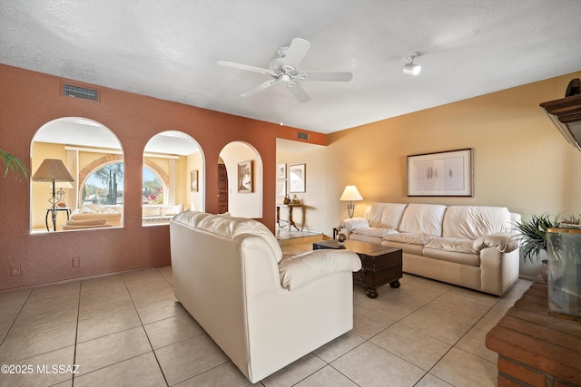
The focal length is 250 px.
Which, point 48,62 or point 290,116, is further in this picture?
point 290,116

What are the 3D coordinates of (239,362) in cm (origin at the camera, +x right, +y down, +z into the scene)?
(-32, 104, 152)

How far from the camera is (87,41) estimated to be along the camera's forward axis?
2.42 metres

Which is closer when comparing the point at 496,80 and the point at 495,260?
the point at 495,260

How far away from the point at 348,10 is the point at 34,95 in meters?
3.75

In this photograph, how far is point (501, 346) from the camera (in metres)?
1.31

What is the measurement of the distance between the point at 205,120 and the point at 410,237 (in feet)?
12.6

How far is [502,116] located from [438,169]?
1.09m

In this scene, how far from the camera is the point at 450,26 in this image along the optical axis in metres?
2.23

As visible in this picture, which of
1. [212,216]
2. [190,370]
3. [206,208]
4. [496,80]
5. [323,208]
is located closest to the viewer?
[190,370]

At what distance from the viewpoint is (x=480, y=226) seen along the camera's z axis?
11.3 feet

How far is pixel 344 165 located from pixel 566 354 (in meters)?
4.88

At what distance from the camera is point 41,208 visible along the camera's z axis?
267 inches

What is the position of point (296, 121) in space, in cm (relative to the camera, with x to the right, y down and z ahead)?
(12, -151, 520)

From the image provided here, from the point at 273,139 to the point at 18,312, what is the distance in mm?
4327

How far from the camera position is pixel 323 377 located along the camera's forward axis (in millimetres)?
1547

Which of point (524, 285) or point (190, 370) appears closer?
point (190, 370)

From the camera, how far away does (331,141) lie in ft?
20.3

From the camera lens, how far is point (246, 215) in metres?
6.08

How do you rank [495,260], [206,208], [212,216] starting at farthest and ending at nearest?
[206,208] → [495,260] → [212,216]

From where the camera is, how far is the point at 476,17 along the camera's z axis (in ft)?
6.95

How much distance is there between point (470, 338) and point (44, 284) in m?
4.64

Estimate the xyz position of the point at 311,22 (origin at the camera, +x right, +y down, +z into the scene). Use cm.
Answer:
(19, -150, 216)
